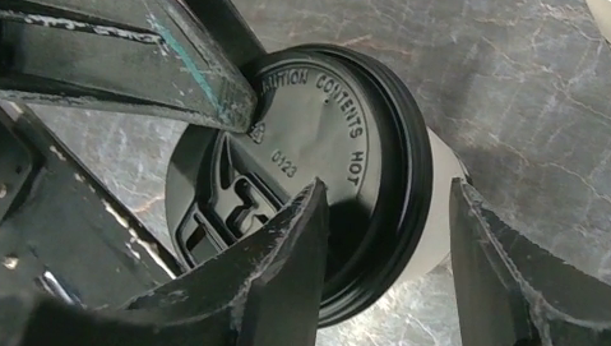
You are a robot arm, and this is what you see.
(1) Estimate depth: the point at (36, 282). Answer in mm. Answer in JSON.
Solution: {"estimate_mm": 398}
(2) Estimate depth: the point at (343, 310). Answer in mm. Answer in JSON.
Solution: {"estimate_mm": 157}
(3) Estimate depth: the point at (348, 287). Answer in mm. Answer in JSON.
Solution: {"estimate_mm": 156}
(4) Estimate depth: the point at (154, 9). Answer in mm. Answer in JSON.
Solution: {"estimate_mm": 167}
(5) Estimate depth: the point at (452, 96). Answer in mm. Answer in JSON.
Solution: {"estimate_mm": 268}
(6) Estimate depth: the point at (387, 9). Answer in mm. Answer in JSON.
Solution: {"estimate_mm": 294}
